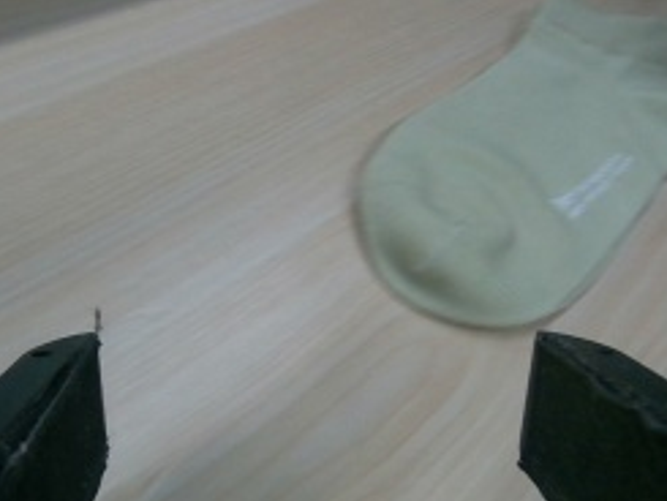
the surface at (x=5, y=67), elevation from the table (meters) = 0.000
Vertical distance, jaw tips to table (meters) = 0.035
